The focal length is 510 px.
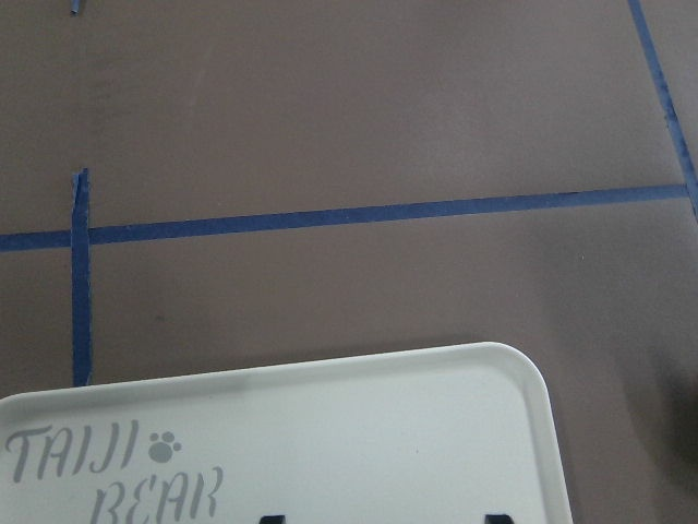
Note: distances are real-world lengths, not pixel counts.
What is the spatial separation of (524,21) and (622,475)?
31.0cm

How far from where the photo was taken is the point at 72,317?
0.903ft

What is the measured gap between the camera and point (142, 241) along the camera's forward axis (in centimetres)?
29.0

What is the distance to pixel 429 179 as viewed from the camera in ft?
1.069

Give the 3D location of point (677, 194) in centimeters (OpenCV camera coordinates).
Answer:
(22.8, -4.9, 35.1)

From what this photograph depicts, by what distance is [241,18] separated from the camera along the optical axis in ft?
1.092

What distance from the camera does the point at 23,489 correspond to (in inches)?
9.86

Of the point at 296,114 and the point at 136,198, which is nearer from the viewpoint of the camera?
the point at 136,198

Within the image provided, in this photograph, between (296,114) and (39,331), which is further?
(296,114)

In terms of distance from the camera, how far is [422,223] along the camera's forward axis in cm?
31.8

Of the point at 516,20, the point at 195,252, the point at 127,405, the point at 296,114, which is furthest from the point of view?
the point at 516,20

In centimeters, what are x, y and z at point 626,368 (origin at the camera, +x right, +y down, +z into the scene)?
(17.3, 6.4, 31.6)

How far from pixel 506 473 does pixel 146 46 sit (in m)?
0.336

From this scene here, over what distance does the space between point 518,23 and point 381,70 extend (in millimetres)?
113

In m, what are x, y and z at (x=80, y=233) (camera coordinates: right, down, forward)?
(-0.152, -0.018, 0.286)

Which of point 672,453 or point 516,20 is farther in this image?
point 516,20

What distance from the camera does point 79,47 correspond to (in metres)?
0.311

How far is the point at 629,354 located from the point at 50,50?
1.326 ft

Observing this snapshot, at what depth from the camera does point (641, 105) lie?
36.5 cm

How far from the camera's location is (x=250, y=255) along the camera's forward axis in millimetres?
297

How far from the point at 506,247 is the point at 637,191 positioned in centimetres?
10.7

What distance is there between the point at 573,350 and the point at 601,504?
0.291 ft

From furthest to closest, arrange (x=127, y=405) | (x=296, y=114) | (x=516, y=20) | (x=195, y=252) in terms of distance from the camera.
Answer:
(x=516, y=20), (x=296, y=114), (x=195, y=252), (x=127, y=405)
